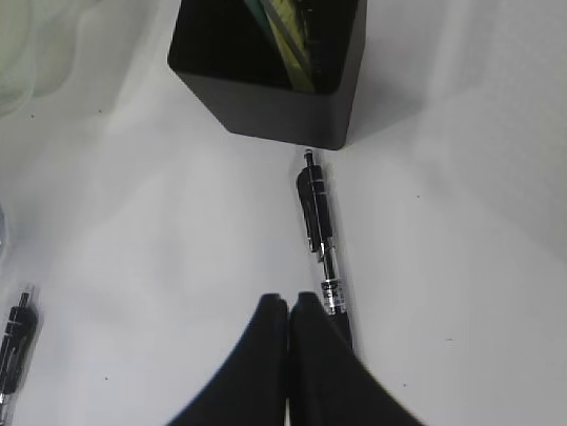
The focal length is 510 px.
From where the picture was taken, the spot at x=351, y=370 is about 0.084 m away.
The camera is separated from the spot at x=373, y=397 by 0.077 m.
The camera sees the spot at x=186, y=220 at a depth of 0.315 m.
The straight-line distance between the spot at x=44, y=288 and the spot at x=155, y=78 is 0.148 m.
